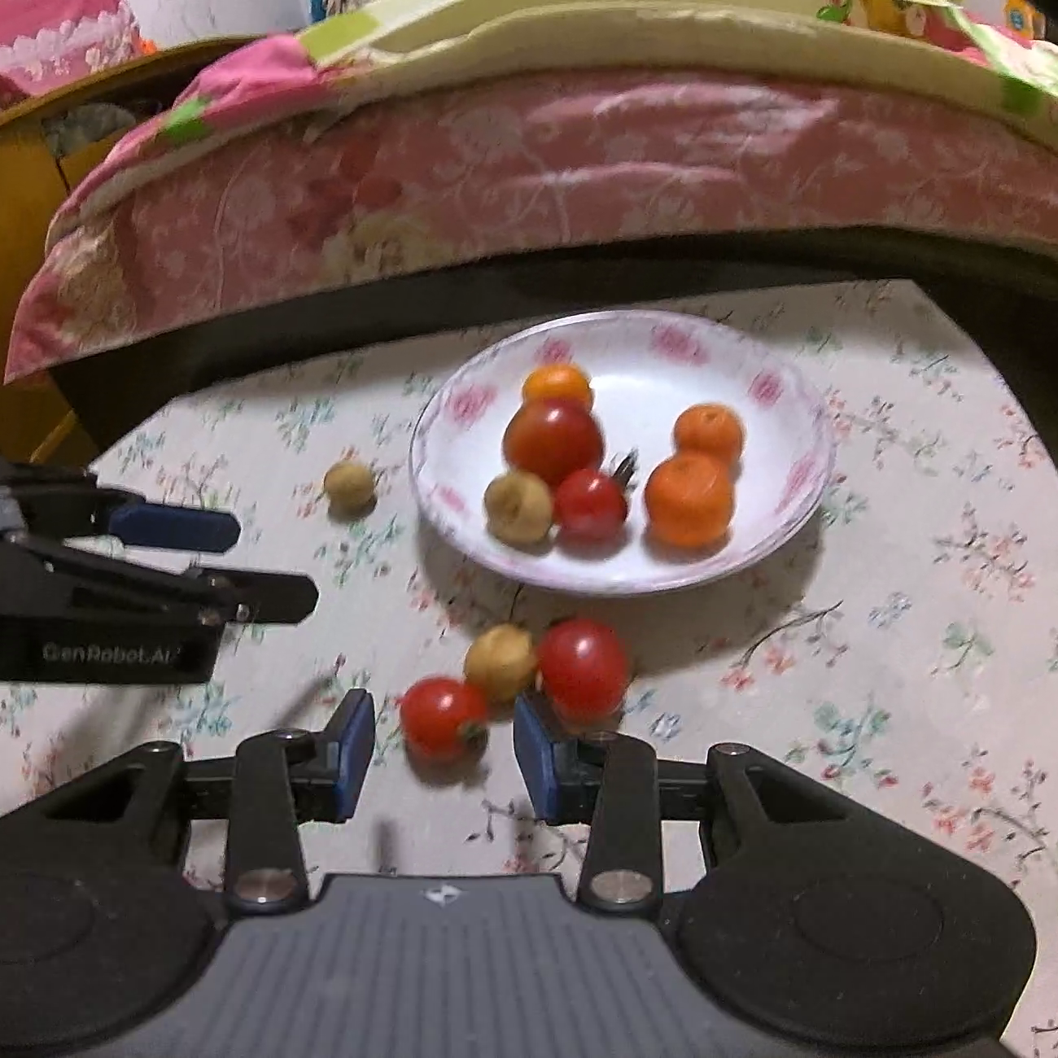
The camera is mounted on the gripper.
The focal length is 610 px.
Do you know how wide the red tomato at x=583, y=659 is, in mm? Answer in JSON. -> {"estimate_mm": 29}
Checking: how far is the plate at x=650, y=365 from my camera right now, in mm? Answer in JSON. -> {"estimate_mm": 289}
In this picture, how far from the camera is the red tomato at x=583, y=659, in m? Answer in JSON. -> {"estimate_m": 0.188}
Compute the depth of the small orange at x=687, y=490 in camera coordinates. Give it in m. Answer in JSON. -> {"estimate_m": 0.207}
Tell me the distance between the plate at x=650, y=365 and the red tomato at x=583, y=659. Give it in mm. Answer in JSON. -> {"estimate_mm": 178}
